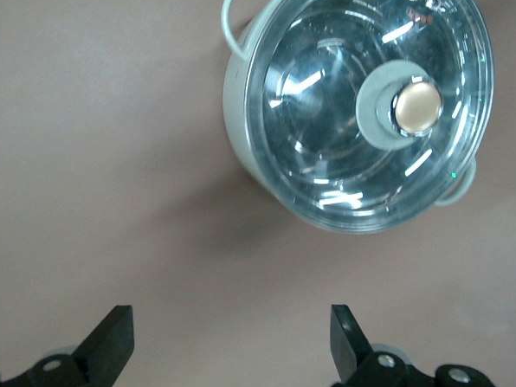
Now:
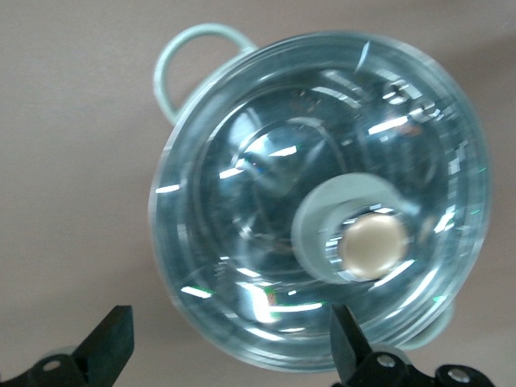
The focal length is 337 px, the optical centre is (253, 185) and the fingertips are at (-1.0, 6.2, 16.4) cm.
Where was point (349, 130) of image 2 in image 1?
[365, 42]
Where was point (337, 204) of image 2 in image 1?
[384, 87]
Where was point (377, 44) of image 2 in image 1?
out of view
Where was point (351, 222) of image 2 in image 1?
[398, 96]
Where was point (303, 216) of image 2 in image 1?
[359, 103]
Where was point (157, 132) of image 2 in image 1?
[205, 84]
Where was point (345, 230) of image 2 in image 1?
[396, 102]
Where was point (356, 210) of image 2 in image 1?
[400, 85]
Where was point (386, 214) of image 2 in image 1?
[424, 81]
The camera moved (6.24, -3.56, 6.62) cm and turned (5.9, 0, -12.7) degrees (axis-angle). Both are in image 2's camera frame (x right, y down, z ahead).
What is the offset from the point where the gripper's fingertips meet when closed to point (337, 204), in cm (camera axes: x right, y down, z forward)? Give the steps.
In image 1: (384, 87)
Lens distortion: small
With the camera's turn undone = (384, 87) rotated by (-5.9, 0, 12.7) degrees = (396, 154)
Disparity in x = 396 - 337 = 59 px
Pixels from centre = 396 - 253 = 143 px
Depth = (focal length × move right - pixels from centre × move ahead) / disparity = (337 × 6.24 - 143 × 6.62) / 59 = (2102.88 - 946.66) / 59 = 1156.22 / 59 = 19.6 cm
Right of the camera = (x - centre x) × depth / focal length = (337 - 253) × 19.6 / 337 = 4.9 cm
Down from the camera = (y - centre y) × depth / focal length = (204 - 185) × 19.6 / 337 = 1.1 cm
Offset = (right, down, depth) - fingertips = (4.9, 1.1, 19.6) - (-1.0, 6.2, 16.4) = (5.9, -5.1, 3.2) cm
Between the fingers? no
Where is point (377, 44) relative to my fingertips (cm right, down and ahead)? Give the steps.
In image 1: out of view, so can't triangulate
Estimated depth ≈ 21.0 cm
Right of the camera = (x - centre x) × depth / focal length = (377 - 253) × 21.0 / 337 = 7.7 cm
Down from the camera = (y - centre y) × depth / focal length = (44 - 185) × 21.0 / 337 = -8.8 cm
Offset = (right, down, depth) - fingertips = (7.7, -8.8, 21.0) - (-1.0, 6.2, 16.4) = (8.7, -15.0, 4.6) cm
Between the fingers? no
